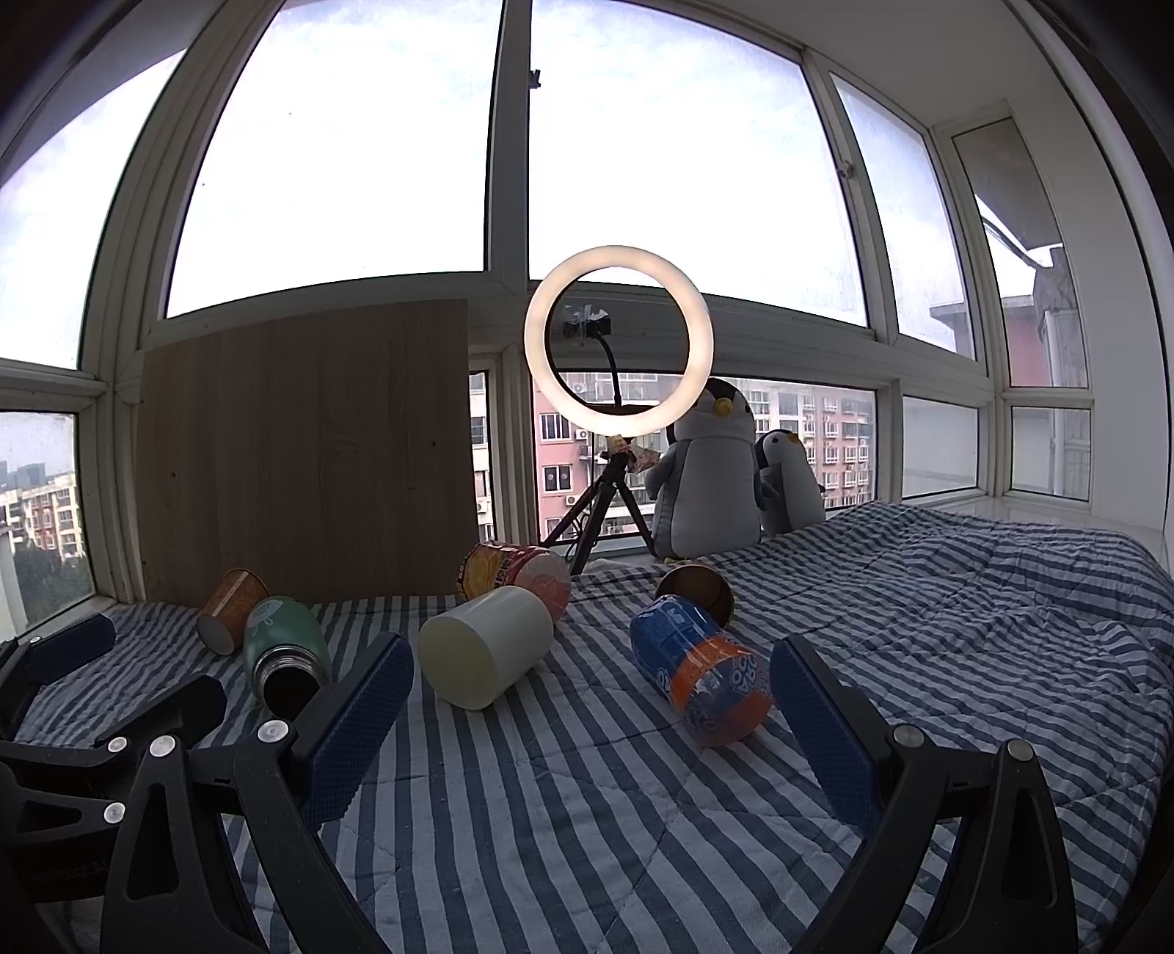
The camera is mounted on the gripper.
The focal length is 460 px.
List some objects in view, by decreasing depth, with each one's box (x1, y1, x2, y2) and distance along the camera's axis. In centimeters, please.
1. penguin plush toy: [755, 430, 825, 536]; 74.4 cm
2. penguin plush toy: [645, 378, 765, 558]; 68.2 cm
3. black tripod: [542, 323, 654, 576]; 62.9 cm
4. wooden board: [136, 301, 478, 606]; 52.4 cm
5. ring light: [524, 246, 713, 435]; 49.2 cm
6. brown paper cup: [655, 563, 734, 628]; 40.2 cm
7. brown paper cup: [197, 568, 269, 656]; 33.2 cm
8. white cylinder: [417, 586, 553, 710]; 29.4 cm
9. green thermos bottle: [244, 597, 331, 721]; 25.3 cm
10. blue plastic bottle: [630, 595, 773, 746]; 23.6 cm

